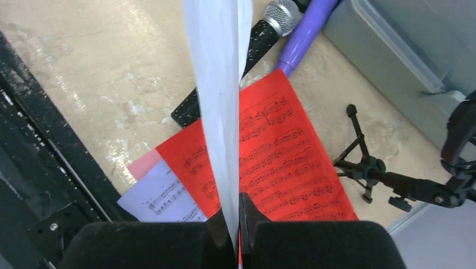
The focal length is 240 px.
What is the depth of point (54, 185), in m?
0.330
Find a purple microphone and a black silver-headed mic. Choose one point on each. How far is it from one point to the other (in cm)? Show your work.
Purple microphone: pixel (311, 15), depth ~ 33.9 cm
Black silver-headed mic: pixel (275, 26), depth ~ 33.2 cm
Offset across the image ~ 5.5 cm
Depth offset = 33.9 - 33.2 = 0.7 cm
Total distance = sqrt(offset across the image**2 + depth offset**2) = sqrt(5.5**2 + 0.7**2) = 5.5 cm
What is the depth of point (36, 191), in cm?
32.4
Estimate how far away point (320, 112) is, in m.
0.397
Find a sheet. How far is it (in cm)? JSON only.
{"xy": [289, 182], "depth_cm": 36.6}
